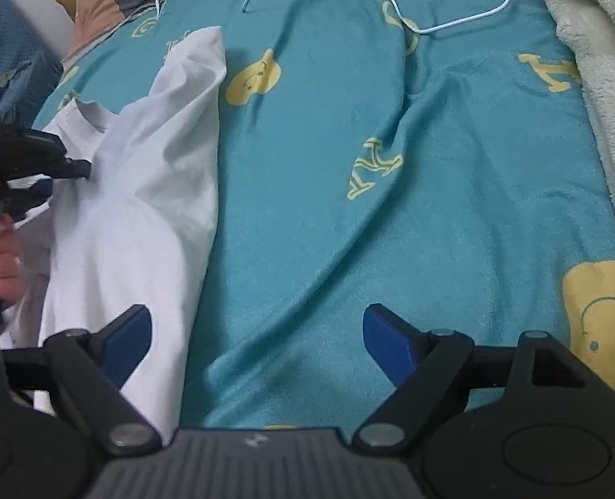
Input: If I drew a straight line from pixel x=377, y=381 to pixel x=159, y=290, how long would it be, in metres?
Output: 0.129 metres
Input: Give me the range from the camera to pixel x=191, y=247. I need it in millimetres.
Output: 253 millimetres
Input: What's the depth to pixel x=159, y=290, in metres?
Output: 0.234 metres
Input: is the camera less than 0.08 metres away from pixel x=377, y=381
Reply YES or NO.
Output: NO
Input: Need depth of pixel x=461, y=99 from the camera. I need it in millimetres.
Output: 292 millimetres
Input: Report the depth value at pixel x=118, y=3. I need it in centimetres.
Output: 70.0 centimetres
